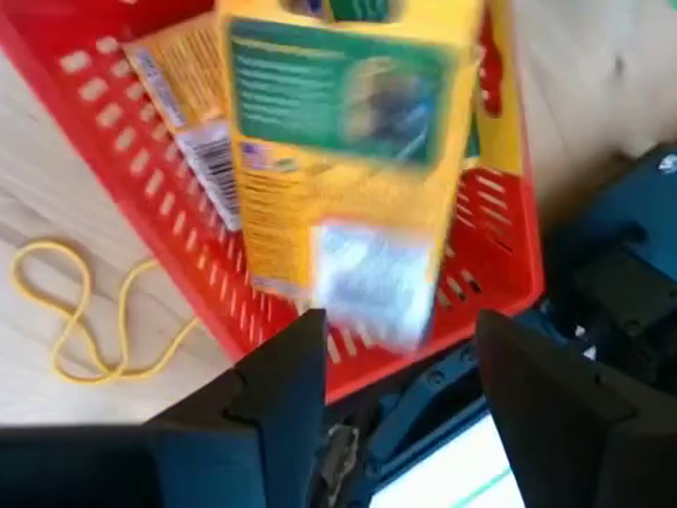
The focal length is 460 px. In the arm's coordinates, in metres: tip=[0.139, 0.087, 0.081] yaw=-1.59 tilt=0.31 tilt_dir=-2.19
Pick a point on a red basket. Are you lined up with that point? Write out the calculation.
Red basket: pixel (61, 35)
Going straight down, the gripper lands at: (329, 180)
Error right in the picture ≈ -0.071 m
Error up in the picture ≈ 0.061 m
Picture right, in the arm's axes = (cos(yaw), sin(yaw)) = (cos(-1.59), sin(-1.59)) = (-0.019, -1.000)
Picture up, in the arm's axes = (-sin(yaw), cos(yaw)) = (1.000, -0.019)
Move = error right × picture right + error up × picture up = -0.071 × (-0.019, -1.000) + 0.061 × (1.000, -0.019) = (0.062, 0.070) m
New position = tip + move = (0.139, 0.087) + (0.062, 0.070) = (0.201, 0.157) m
Distance to move = √(0.062² + 0.070²) = 0.094 m
Lined up (within 0.02 m)? 0.094 ≥ 0.02, so no
